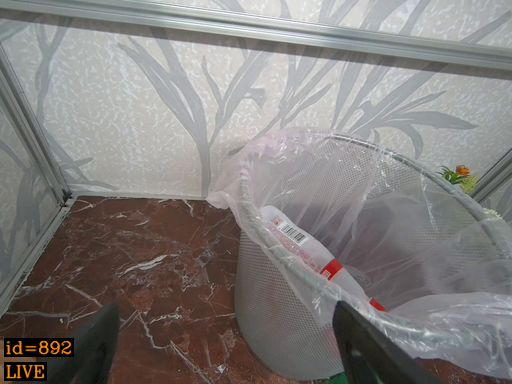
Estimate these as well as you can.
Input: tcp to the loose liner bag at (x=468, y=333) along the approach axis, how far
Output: Around 2.3 cm
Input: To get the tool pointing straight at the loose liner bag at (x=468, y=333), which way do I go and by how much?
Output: Right 15.9 cm, down 5.2 cm
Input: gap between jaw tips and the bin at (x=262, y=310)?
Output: Around 20.9 cm
